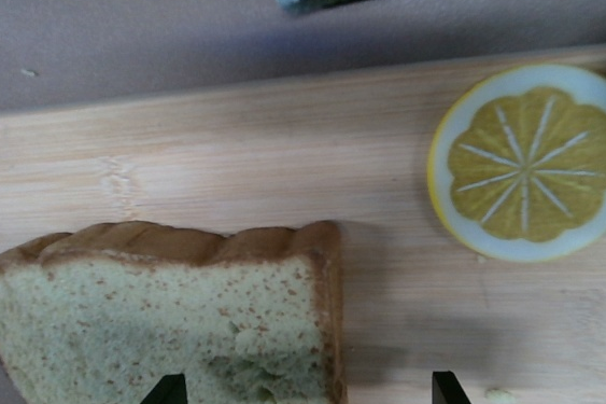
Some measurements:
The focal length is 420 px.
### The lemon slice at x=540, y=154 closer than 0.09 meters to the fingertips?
No

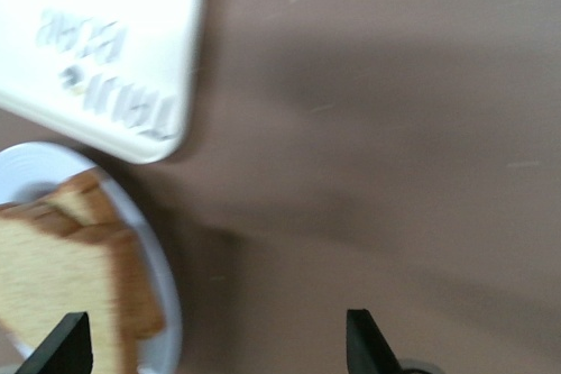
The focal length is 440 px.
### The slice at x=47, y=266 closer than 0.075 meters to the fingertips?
No

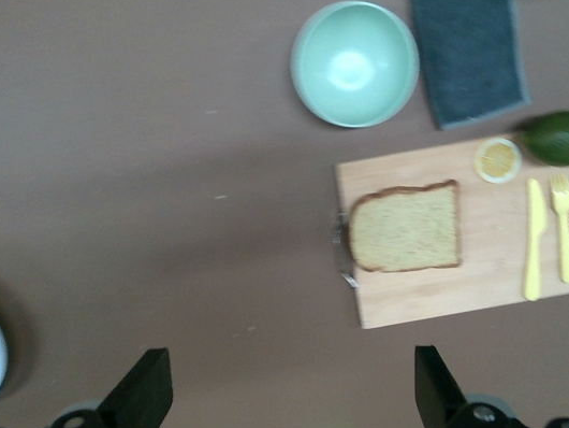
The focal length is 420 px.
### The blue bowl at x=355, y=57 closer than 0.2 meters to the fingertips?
No

